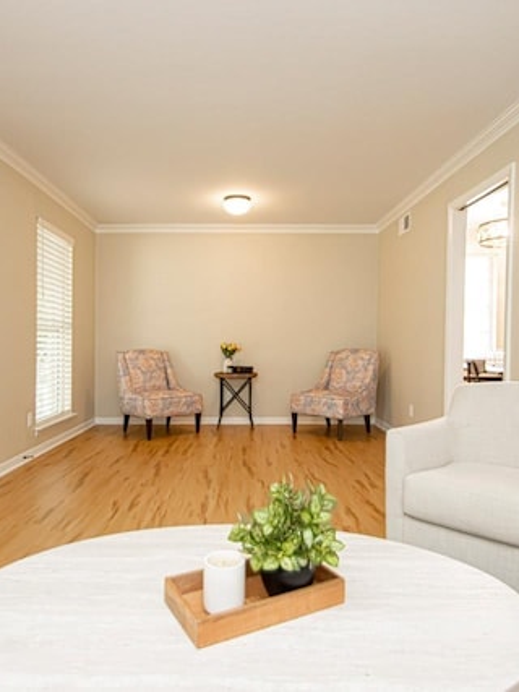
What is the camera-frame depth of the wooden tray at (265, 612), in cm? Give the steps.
Edges: (172, 615), (342, 577)
True size across the view ≈ 37.6 cm
Apparent size = √((342 - 172)² + (615 - 577)²) = 174 px
Focal length ≈ 500 px
Distance from the camera = focal length · true size / apparent size = 500 · 37.6 / 174 = 108.0 cm
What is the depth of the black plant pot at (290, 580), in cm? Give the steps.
Edges: (262, 583), (314, 575)
True size across the view ≈ 12.1 cm
Apparent size = √((314 - 262)² + (583 - 575)²) = 53 px
Distance from the camera = focal length · true size / apparent size = 500 · 12.1 / 53 = 114.2 cm
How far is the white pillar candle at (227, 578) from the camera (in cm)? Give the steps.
Edges: (224, 549), (224, 613)
True size across the view ≈ 13.7 cm
Apparent size = 613 - 549 = 64 px
Distance from the camera = focal length · true size / apparent size = 500 · 13.7 / 64 = 107.0 cm
